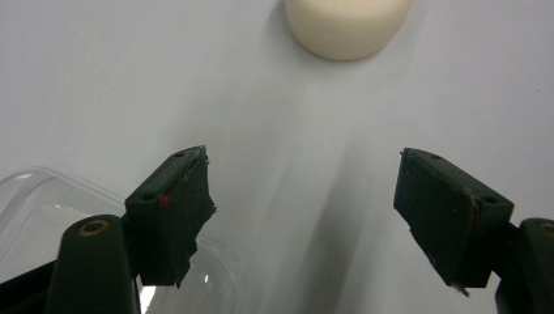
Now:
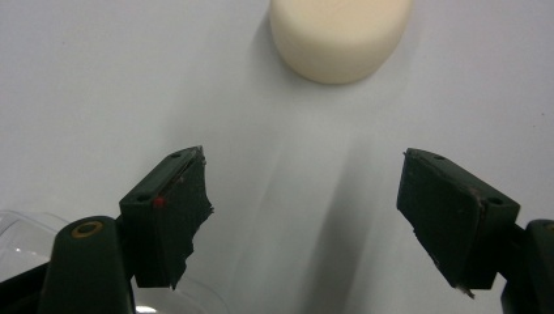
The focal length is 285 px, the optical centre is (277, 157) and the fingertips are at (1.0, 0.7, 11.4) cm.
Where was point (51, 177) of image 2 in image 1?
[77, 141]
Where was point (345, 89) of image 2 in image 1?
[353, 66]
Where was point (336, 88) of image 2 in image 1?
[344, 65]
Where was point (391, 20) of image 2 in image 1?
out of view
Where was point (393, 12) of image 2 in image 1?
out of view
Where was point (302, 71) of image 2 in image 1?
[312, 47]
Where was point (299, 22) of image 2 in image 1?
out of view
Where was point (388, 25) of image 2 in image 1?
[395, 0]
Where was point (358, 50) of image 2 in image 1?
[366, 24]
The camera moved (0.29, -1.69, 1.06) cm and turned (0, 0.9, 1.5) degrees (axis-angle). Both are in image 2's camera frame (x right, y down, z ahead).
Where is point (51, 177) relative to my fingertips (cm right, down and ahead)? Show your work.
Same point in image 1: (77, 141)
Lens distortion: small
Corrected for the turn = (77, 141) rotated by (0, -0.9, -1.5) degrees = (70, 146)
Shift in y = 146 − 177 = -31 px
Pixels from centre = 146 − 157 = -11 px
Depth = (focal length × move down − pixels from centre × move ahead) ÷ shift = (285 × (-1.69) − (-11) × 1.06) ÷ (-31) = (-481.65 − (-11.66)) ÷ (-31) = -469.99 ÷ (-31) = 15.2 cm
Right of the camera ≈ -12.2 cm
Down from the camera ≈ 1.1 cm
Offset = (right, down, depth) − fingertips = (-12.2, 1.1, 15.2) − (1.0, 0.7, 11.4) = (-13.2, 0.4, 3.8) cm
If I closed now, would that point be between the fingertips? no
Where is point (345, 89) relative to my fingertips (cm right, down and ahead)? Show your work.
Same point in image 1: (353, 66)
Lens distortion: small
Corrected for the turn = (353, 66) rotated by (0, -0.9, -1.5) degrees = (346, 64)
Shift in y = 64 − 89 = -25 px
Pixels from centre = 64 − 157 = -93 px
Depth = (focal length × move down − pixels from centre × move ahead) ÷ shift = (285 × (-1.69) − (-93) × 1.06) ÷ (-25) = (-481.65 − (-98.58)) ÷ (-25) = -383.07 ÷ (-25) = 15.3 cm
Right of the camera = (x − centre x) × depth ÷ focal length = (345 − 277) × 15.3 ÷ 285 = 3.7 cm
Down from the camera = (y − centre y) × depth ÷ focal length = (89 − 157) × 15.3 ÷ 285 = -3.7 cm
Offset = (right, down, depth) − fingertips = (3.7, -3.7, 15.3) − (1.0, 0.7, 11.4) = (2.7, -4.4, 3.9) cm
If I closed now, would that point be between the fingertips? no
